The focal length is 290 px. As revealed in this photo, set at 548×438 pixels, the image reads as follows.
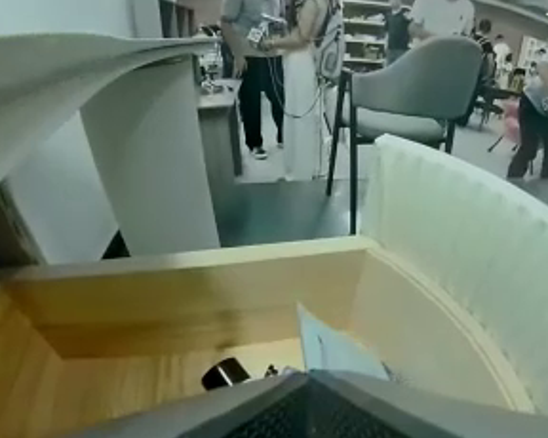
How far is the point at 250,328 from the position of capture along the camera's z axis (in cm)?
22.5

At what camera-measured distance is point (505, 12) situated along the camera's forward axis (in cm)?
314.4

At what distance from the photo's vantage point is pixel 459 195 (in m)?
0.13

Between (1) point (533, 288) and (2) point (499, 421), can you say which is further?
(1) point (533, 288)

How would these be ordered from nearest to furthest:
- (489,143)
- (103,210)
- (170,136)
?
(170,136)
(103,210)
(489,143)

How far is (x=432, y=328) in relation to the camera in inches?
5.99

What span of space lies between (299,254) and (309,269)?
0.02 metres

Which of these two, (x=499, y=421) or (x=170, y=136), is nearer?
(x=499, y=421)

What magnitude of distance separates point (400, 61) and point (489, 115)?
12.529 ft

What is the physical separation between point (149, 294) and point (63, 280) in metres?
0.06

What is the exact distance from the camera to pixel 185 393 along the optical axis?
0.668 ft

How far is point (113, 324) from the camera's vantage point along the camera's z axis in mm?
201

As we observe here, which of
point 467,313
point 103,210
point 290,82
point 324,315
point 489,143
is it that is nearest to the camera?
point 467,313

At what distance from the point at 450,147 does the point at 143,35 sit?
150.6 centimetres

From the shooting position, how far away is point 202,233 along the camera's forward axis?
0.84m

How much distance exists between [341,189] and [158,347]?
1416 millimetres

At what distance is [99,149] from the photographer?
61.0 centimetres

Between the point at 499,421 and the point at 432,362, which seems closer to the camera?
the point at 499,421

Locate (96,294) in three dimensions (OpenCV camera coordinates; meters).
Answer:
(-0.124, 0.051, 0.182)

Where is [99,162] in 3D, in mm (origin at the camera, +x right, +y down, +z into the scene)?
(-411, -133, 630)

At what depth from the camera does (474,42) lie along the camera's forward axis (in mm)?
666

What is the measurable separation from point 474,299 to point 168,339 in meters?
0.22

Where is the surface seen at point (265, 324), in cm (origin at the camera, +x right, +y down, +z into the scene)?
(-0.8, 8.6, 22.5)
